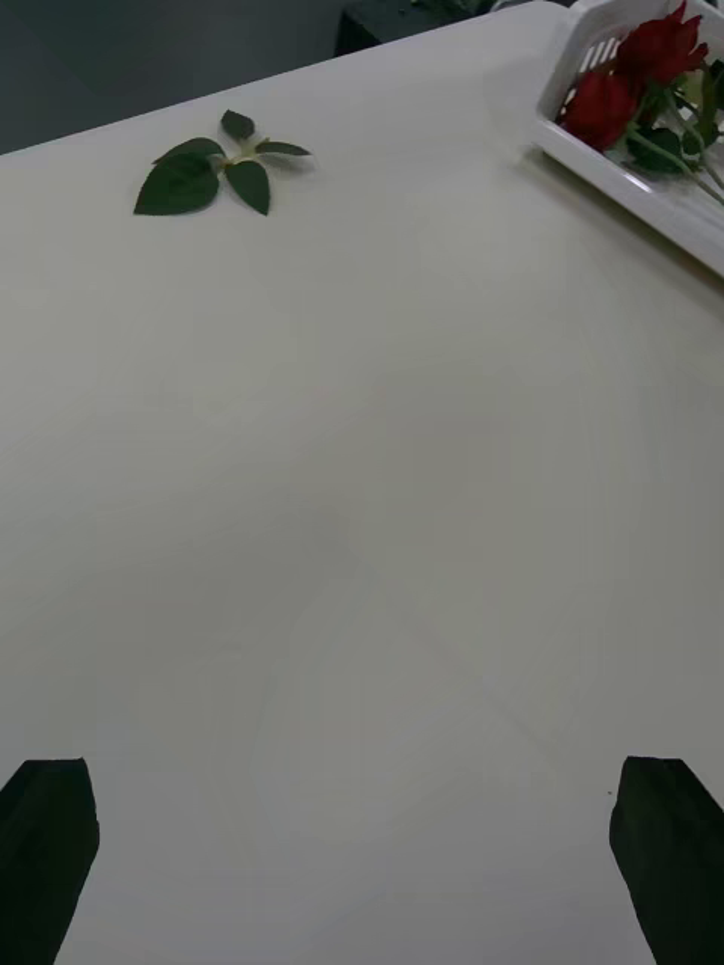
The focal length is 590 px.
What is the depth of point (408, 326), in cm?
43.6
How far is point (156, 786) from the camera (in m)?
0.255
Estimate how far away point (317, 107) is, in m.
0.556
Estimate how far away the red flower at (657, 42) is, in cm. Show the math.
True size ≈ 6.0 cm
Endpoints: (646, 23), (676, 76)
Size in the image = √((676 - 646)² + (76 - 23)²) = 61 px
Distance = focal length × true size / size in the image = 590 × 6.0 / 61 = 58.0 cm
